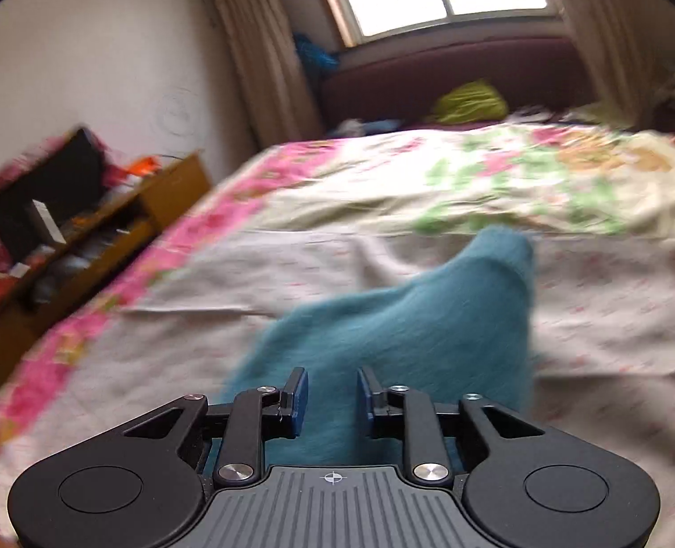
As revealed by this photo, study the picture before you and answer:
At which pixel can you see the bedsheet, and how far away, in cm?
[602, 307], 23.6 cm

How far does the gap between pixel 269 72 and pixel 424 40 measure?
0.978 m

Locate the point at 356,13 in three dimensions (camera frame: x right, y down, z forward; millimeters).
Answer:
(132, -1776, 1748)

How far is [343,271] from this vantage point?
1.300 ft

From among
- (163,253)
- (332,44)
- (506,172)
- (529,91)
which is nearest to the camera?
(506,172)

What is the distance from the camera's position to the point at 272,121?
6.621ft

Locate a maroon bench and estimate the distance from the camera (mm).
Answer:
[423,84], 1620 mm

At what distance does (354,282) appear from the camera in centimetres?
37.6

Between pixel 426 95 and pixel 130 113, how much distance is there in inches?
65.29

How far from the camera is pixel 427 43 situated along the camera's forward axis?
62.31 inches

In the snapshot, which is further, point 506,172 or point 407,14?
point 407,14

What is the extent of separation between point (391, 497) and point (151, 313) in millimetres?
498

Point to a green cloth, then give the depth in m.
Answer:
(468, 102), 1.417 m

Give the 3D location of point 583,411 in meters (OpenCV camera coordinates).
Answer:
(0.171, 0.092, 0.169)

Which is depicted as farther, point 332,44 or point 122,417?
point 332,44

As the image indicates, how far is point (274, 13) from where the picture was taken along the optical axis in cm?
164.6

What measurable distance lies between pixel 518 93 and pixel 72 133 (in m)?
2.245

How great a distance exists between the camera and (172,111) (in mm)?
1672

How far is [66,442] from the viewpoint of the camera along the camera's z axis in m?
0.281

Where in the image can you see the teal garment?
(423, 325)

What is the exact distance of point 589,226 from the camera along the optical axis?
313 mm
